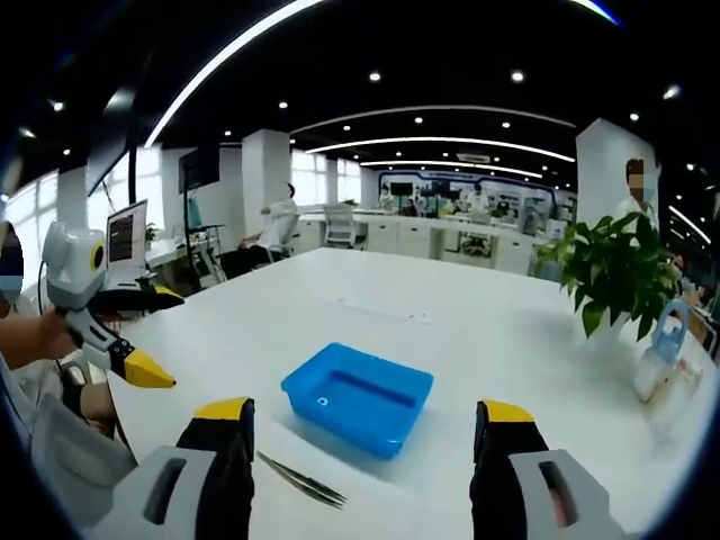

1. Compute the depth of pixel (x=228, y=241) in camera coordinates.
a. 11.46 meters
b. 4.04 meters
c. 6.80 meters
b
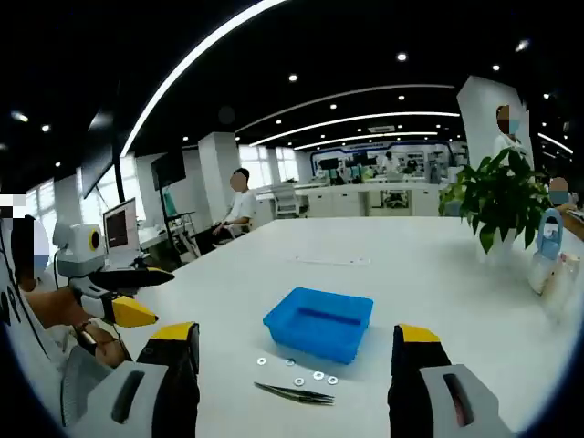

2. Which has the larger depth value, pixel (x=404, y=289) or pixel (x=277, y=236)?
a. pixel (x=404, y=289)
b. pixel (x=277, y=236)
b
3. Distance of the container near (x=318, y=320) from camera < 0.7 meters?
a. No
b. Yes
b
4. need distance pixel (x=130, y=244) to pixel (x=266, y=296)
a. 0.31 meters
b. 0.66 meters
b
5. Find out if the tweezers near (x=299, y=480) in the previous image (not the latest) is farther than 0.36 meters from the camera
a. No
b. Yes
a
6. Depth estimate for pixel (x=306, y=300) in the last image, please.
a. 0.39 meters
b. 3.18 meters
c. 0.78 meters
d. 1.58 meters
a
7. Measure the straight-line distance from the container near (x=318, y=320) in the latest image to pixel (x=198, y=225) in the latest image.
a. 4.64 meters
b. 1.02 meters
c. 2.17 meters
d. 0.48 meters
a
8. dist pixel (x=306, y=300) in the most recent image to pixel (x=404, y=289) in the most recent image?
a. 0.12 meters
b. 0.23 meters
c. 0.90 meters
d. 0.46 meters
b
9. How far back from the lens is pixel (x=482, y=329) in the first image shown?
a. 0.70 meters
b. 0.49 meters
b
